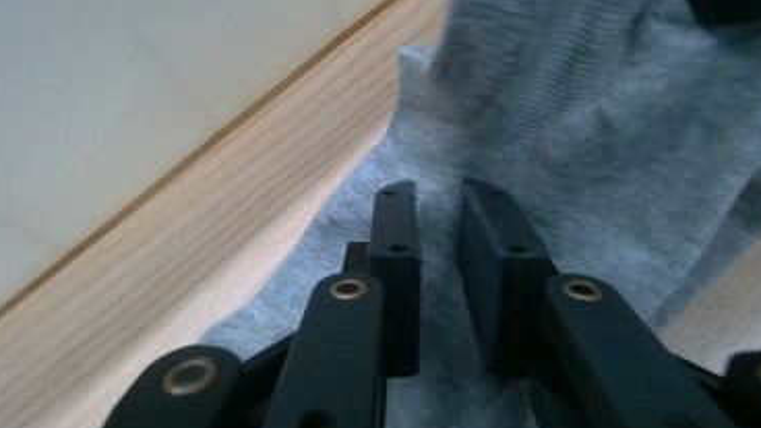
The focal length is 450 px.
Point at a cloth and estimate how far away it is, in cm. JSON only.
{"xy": [642, 118], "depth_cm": 10.2}
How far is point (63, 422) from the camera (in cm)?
11.2
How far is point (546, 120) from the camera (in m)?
0.109
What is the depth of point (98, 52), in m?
0.108
